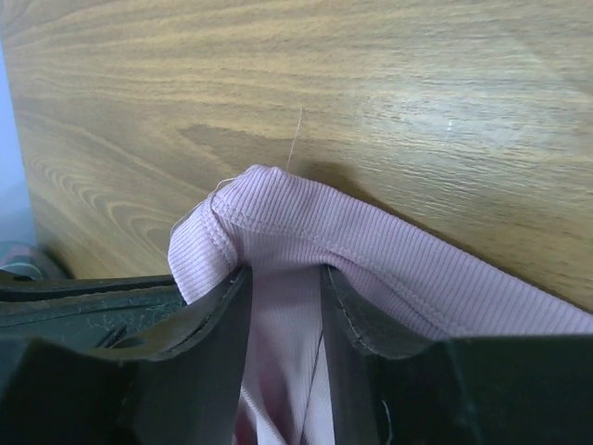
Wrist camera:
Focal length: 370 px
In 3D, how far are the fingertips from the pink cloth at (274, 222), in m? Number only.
0.030
